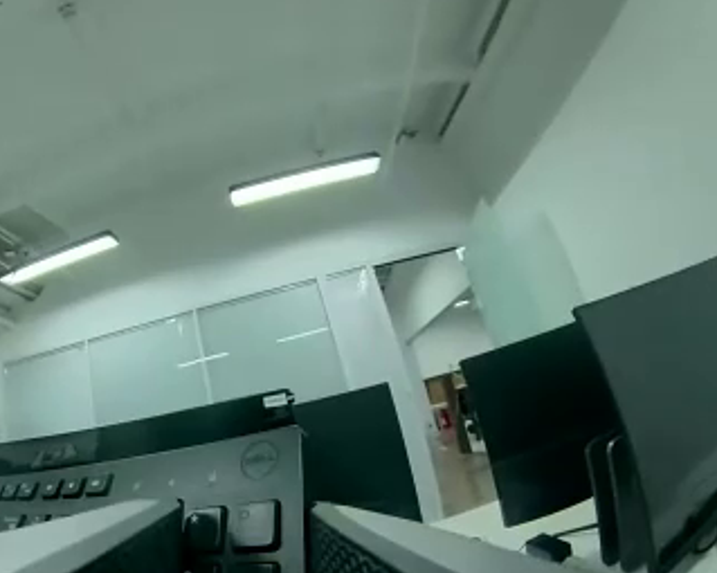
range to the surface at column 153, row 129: 2.2 m
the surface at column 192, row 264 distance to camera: 2.9 m
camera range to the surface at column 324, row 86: 2.5 m
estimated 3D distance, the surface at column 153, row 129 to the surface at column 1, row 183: 1.5 m
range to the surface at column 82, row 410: 2.2 m
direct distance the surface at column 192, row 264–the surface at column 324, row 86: 1.9 m
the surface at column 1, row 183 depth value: 1.9 m
